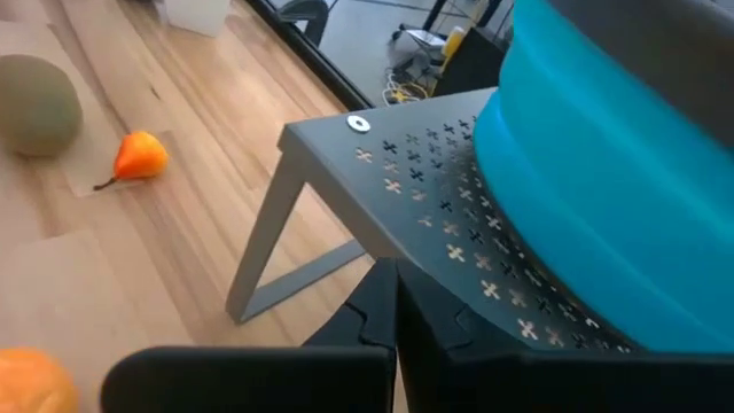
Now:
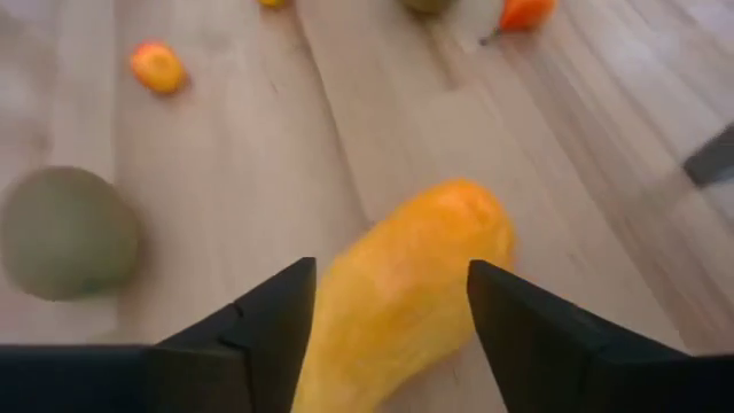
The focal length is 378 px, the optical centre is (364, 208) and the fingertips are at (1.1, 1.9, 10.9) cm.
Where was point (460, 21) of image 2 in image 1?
[76, 164]
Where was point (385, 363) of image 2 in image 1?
out of view
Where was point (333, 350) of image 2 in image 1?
out of view
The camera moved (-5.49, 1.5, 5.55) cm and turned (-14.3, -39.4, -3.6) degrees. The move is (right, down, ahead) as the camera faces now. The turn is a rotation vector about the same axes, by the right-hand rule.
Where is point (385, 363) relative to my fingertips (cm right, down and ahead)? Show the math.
Match in image 1: out of view, so can't triangulate
Estimated depth ≈ 12.9 cm
Right of the camera = (x − centre x) × depth / focal length = (385 − 364) × 12.9 / 378 = 0.7 cm
Down from the camera = (y − centre y) × depth / focal length = (363 − 208) × 12.9 / 378 = 5.3 cm
From the fingertips = (right, down, depth) − fingertips = (0.7, 5.3, 12.9) − (1.1, 1.9, 10.9) = (-0.4, 3.4, 2.0) cm
If I closed now, would that point be between the fingertips? no
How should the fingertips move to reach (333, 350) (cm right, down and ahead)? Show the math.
Match in image 1: out of view, so can't triangulate
Estimated depth ≈ 13.1 cm
Right of the camera = (x − centre x) × depth / focal length = (333 − 364) × 13.1 / 378 = -1.1 cm
Down from the camera = (y − centre y) × depth / focal length = (350 − 208) × 13.1 / 378 = 4.9 cm
From the fingertips = (right, down, depth) − fingertips = (-1.1, 4.9, 13.1) − (1.1, 1.9, 10.9) = (-2.2, 3.0, 2.2) cm
If I closed now, would that point be between the fingertips? no
